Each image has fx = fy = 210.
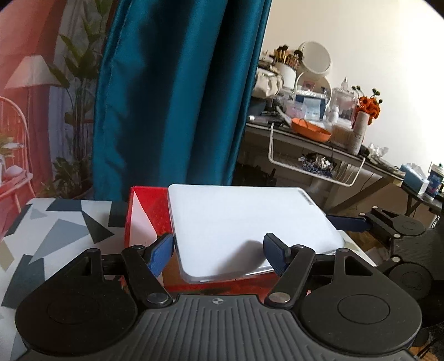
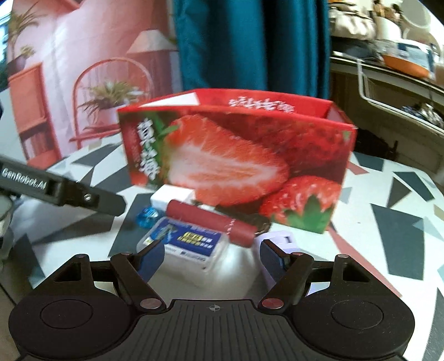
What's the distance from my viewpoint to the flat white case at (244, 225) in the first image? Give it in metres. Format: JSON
{"answer_m": 0.172}
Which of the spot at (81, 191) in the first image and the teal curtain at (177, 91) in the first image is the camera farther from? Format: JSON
{"answer": "spot at (81, 191) in the first image"}
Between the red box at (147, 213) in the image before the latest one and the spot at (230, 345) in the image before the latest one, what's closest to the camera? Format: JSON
{"answer": "spot at (230, 345) in the image before the latest one"}
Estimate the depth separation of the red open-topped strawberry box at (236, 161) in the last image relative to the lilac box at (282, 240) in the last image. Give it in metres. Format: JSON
{"answer_m": 0.034}
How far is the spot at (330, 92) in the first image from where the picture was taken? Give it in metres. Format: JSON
{"answer_m": 0.880}
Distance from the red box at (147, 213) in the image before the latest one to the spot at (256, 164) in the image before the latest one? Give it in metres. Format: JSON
{"answer_m": 0.922}
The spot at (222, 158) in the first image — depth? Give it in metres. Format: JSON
{"answer_m": 0.571}
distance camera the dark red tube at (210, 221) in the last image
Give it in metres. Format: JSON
{"answer_m": 0.211}
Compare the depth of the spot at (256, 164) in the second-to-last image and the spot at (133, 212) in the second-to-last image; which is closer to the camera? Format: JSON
{"answer": "spot at (133, 212) in the second-to-last image"}
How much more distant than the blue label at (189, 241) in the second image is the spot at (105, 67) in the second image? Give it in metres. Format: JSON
{"answer_m": 0.563}
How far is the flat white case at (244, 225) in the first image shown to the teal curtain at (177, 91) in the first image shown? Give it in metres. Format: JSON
{"answer_m": 0.333}
